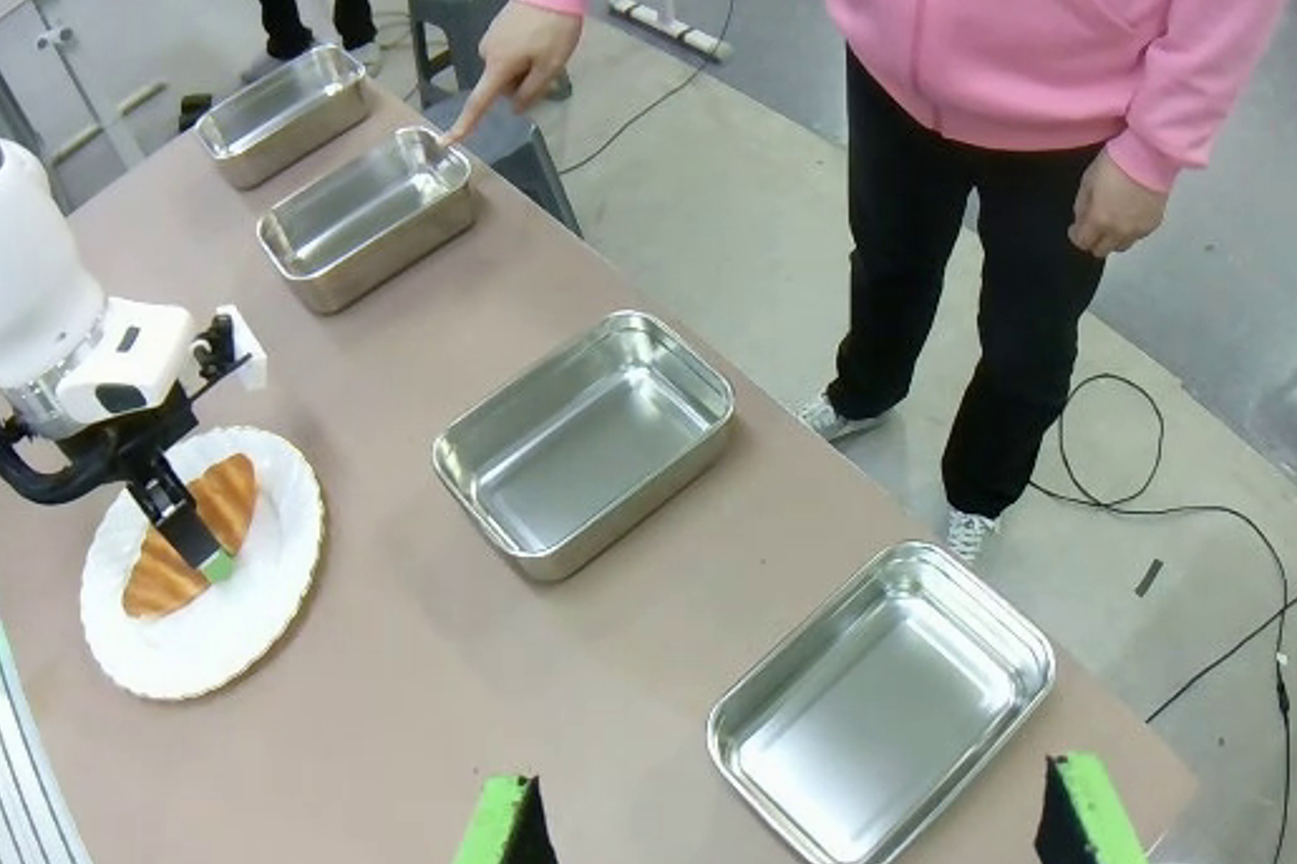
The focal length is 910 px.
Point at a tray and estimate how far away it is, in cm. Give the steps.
Position in the image: (882, 706)
Opposite edges: (802, 625), (962, 785)
Apparent span = √((962 − 802)² + (785 − 625)²) = 226 px
Actual span ≈ 13.2 cm
Depth = focal length × actual span / apparent span = 910 × 13.2 / 226 = 53.2 cm
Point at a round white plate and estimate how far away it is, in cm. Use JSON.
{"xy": [182, 656], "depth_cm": 55.6}
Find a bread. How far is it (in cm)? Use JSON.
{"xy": [167, 583], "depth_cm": 56.7}
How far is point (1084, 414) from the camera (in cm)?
175.8
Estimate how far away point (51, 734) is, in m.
0.538
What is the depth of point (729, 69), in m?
2.370
